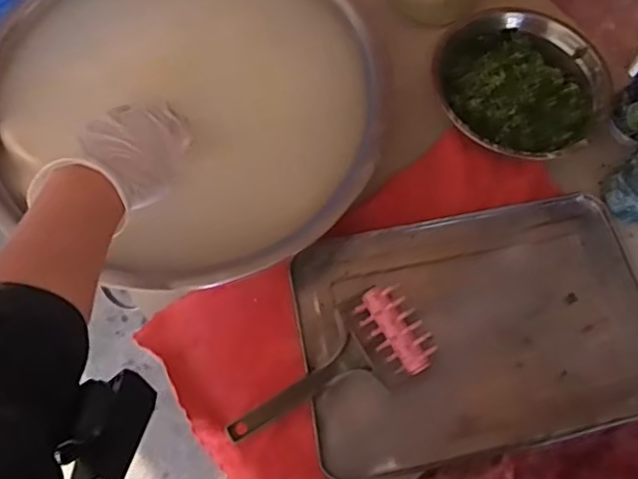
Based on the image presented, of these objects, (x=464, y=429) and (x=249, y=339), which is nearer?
(x=464, y=429)

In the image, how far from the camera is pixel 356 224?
60.6 centimetres

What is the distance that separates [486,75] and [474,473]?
0.40 metres

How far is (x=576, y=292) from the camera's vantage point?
0.57 metres

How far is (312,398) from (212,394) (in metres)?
0.10

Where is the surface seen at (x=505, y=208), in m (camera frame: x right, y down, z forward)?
(0.199, -0.033, 0.599)

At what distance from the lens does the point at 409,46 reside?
63.3 cm

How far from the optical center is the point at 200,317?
0.59m

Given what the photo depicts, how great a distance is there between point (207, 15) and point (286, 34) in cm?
7.6

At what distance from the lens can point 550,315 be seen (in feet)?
1.85

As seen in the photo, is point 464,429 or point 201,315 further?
point 201,315

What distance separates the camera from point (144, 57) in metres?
0.56

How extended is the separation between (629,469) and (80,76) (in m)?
0.66

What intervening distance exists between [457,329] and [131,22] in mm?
421

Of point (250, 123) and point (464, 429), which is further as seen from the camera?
point (250, 123)

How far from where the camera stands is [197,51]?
1.865 feet

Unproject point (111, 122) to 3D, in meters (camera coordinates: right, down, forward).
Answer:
(-0.164, -0.094, 0.479)

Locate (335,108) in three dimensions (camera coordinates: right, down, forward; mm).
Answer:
(18, -134, 595)

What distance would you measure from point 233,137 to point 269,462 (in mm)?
315

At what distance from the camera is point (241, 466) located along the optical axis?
54.4 cm

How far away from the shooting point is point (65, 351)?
337 millimetres
